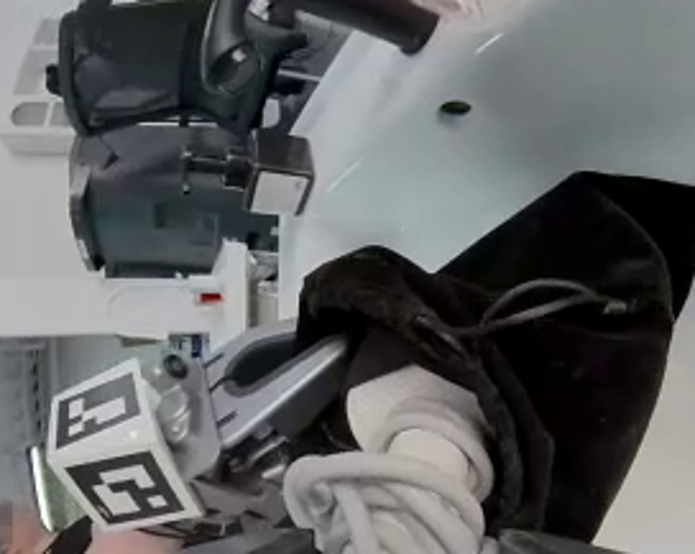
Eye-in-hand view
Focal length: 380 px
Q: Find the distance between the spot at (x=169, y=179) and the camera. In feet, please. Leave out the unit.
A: 4.6
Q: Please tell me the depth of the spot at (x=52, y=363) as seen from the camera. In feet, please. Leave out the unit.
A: 12.4
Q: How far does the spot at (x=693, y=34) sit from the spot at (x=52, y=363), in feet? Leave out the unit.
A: 16.8
